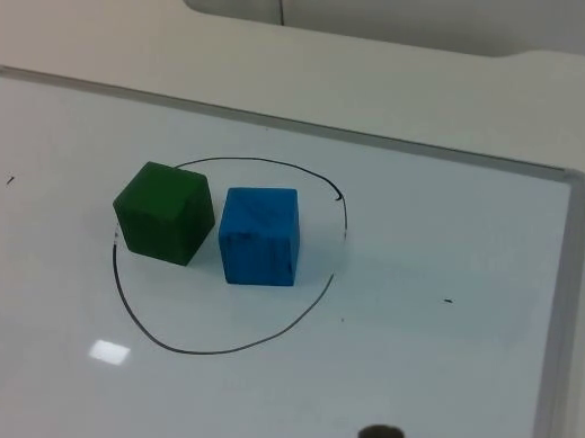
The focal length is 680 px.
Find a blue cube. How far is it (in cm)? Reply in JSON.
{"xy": [259, 220], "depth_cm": 46.1}
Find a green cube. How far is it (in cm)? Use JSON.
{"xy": [165, 213], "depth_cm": 47.2}
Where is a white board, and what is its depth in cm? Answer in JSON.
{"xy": [107, 436], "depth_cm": 41.6}
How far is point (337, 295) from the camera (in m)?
0.487
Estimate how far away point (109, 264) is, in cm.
51.1
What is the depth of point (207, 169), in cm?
58.1
